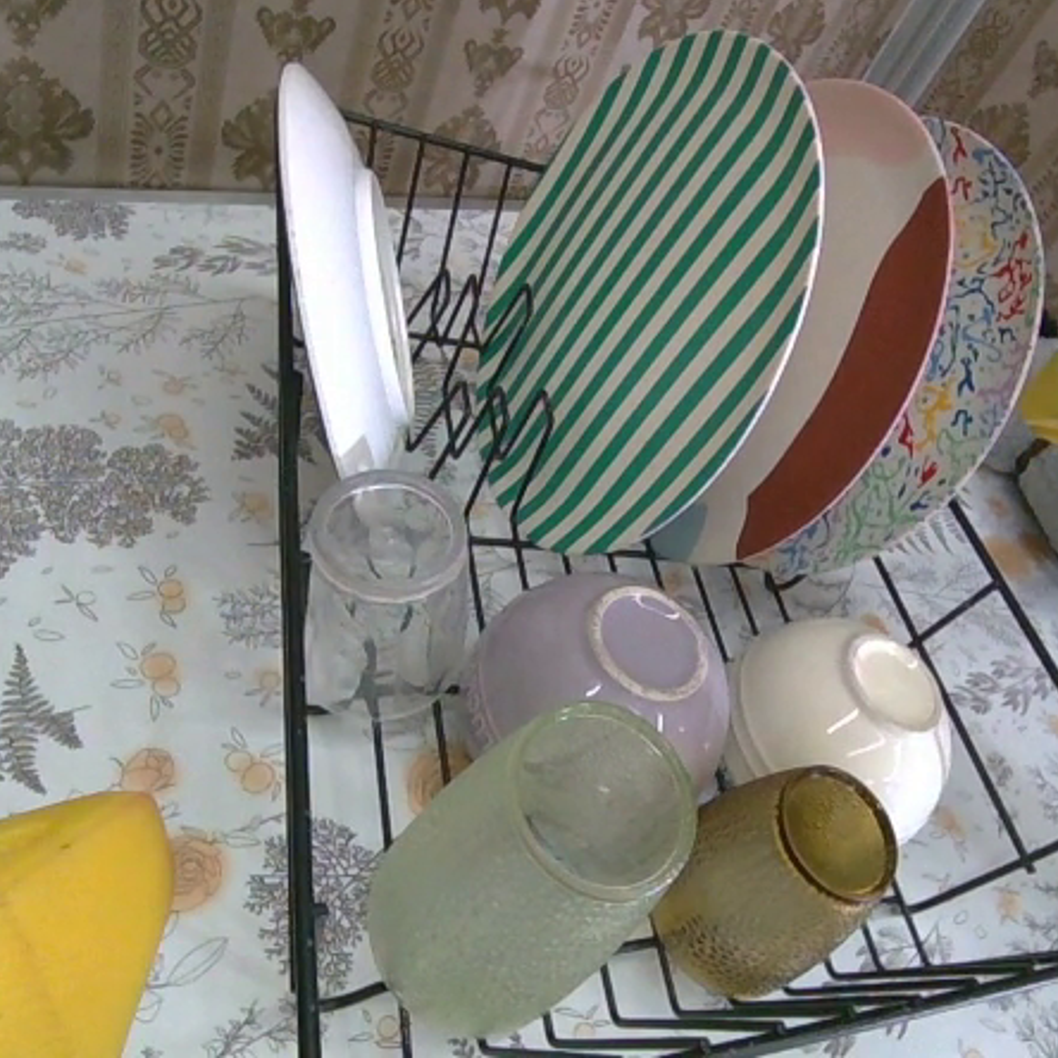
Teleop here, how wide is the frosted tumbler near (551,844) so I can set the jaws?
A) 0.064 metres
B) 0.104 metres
A) 0.064 metres
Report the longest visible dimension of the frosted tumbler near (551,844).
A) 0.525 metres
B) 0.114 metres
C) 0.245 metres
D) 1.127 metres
B) 0.114 metres
